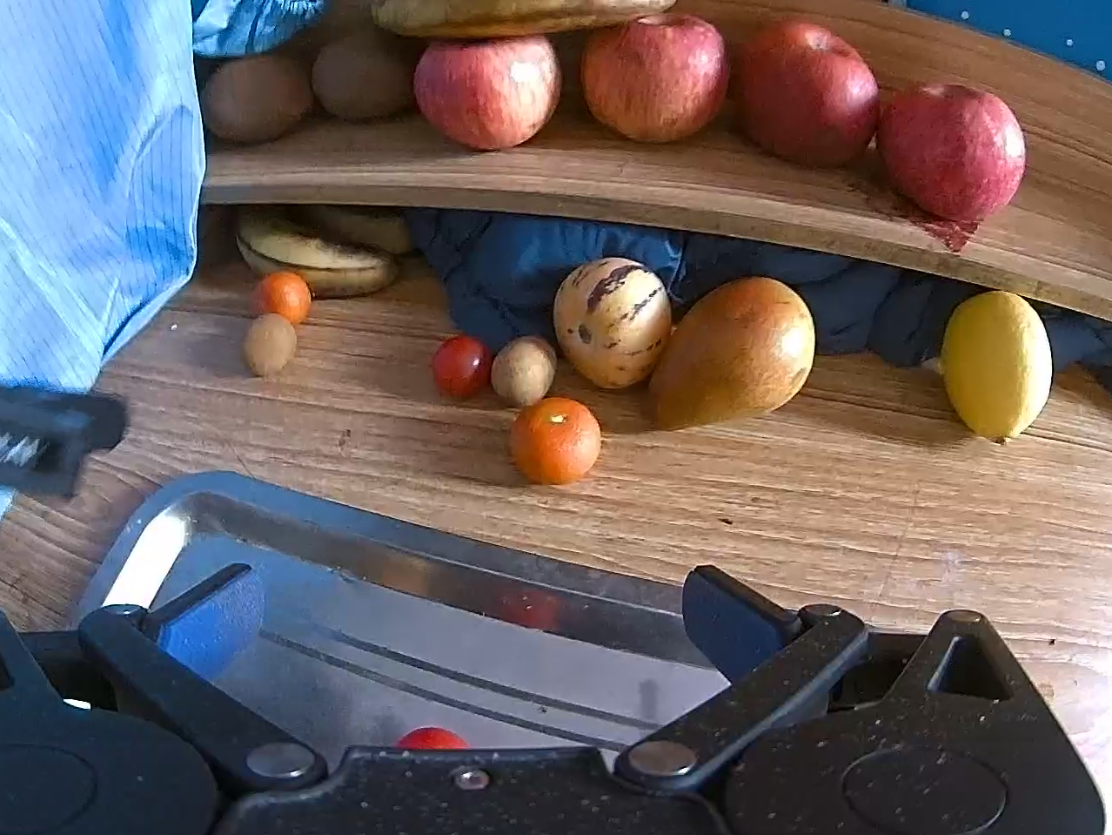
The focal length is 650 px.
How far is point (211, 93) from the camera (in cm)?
30.1
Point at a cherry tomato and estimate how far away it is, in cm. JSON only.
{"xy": [462, 363], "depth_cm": 26.9}
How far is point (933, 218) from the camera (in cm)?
22.1
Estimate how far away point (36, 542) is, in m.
0.256
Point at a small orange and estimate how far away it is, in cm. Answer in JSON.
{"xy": [553, 434], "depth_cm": 23.3}
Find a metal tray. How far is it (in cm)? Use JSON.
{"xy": [394, 627], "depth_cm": 21.6}
